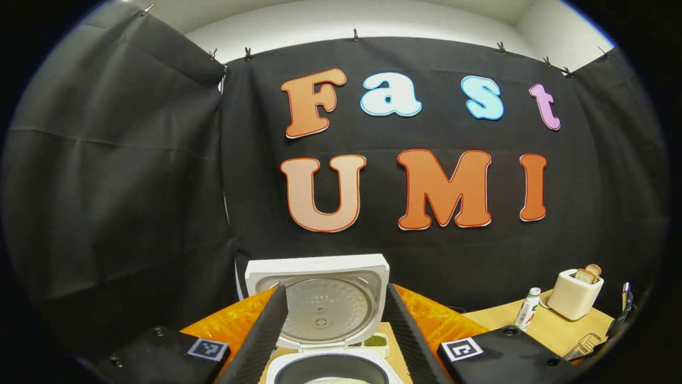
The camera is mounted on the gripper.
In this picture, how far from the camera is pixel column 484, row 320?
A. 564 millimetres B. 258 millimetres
A
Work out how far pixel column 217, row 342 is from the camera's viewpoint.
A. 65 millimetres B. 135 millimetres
A
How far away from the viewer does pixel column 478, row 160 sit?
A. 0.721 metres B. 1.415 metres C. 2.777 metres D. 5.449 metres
A
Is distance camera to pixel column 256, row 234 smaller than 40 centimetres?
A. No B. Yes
A
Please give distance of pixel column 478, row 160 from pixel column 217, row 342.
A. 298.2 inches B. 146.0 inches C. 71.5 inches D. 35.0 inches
D
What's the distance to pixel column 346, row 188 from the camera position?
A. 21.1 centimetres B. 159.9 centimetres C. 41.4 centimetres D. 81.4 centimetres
D
